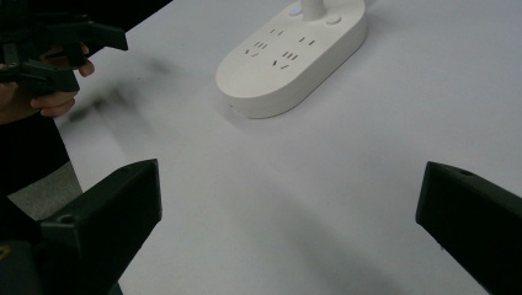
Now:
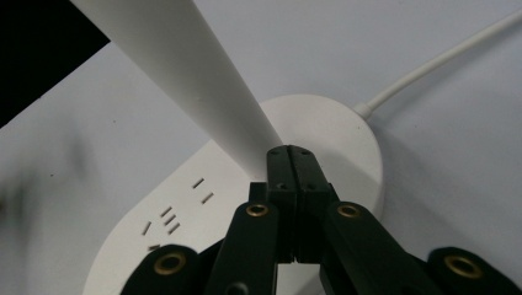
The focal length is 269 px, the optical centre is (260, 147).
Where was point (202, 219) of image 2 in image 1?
[280, 38]
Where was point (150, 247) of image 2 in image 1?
[252, 55]
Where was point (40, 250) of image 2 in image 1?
[149, 108]
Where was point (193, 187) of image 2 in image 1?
[270, 32]
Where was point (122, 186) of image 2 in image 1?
[204, 67]
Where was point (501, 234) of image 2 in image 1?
[416, 28]
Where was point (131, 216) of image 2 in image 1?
[234, 52]
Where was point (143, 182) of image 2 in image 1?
[220, 62]
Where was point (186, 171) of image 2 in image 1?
[263, 29]
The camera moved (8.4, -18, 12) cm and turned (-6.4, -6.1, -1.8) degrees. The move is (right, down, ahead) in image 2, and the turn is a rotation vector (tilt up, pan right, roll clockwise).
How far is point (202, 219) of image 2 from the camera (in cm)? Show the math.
Same point in image 1: (280, 38)
Lens distortion: small
Without the rotation = (280, 38) rotated by (6.4, 6.1, 1.8) degrees = (315, 0)
Disparity in y = 0 - 219 = -219 px
Pixels from centre = 0 - 147 = -147 px
Depth = (focal length × move down - pixels from centre × move ahead) / disparity = (269 × (-18) - (-147) × 12) / (-219) = (-4842 - (-1764)) / (-219) = -3078 / (-219) = 14.1 cm
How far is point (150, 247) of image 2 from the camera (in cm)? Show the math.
Same point in image 1: (252, 55)
Lens distortion: small
Without the rotation = (252, 55) rotated by (6.4, 6.1, 1.8) degrees = (285, 20)
Disparity in y = 20 - 247 = -227 px
Pixels from centre = 20 - 147 = -127 px
Depth = (focal length × move down - pixels from centre × move ahead) / disparity = (269 × (-18) - (-127) × 12) / (-227) = (-4842 - (-1524)) / (-227) = -3318 / (-227) = 14.6 cm
